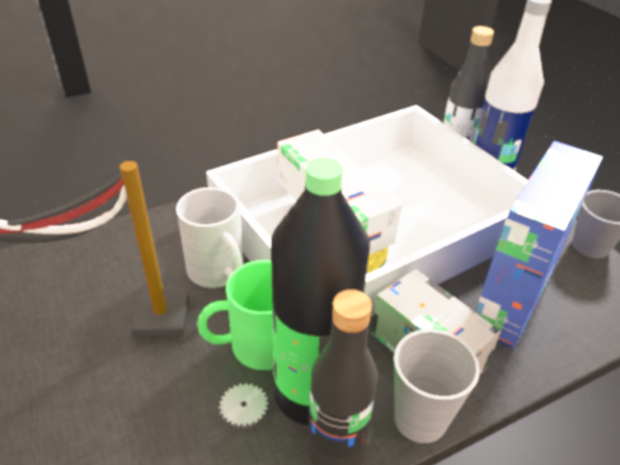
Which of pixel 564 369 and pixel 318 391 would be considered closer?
pixel 318 391

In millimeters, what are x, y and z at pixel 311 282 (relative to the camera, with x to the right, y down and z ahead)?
(2, 42, 481)

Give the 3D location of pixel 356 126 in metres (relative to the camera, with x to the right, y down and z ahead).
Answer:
(0.077, -0.175, 0.959)

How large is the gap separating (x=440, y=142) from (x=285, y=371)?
553 millimetres

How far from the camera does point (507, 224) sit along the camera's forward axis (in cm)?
62.0

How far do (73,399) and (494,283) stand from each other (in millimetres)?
498

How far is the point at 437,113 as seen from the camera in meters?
2.819

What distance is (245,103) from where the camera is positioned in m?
2.837

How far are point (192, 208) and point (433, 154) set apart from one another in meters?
0.451

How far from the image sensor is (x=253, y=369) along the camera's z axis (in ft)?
2.242

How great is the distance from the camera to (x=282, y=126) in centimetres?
268.8

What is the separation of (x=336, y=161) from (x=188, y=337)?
1.172 feet

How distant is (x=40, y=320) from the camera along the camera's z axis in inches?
28.75

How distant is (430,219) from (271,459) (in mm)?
454

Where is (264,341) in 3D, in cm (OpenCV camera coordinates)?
(-5.0, 12.2, 64.7)

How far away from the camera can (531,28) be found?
2.625ft

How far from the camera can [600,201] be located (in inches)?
33.43

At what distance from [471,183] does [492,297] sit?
308 mm

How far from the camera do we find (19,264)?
31.62 inches

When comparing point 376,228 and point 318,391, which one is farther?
point 376,228
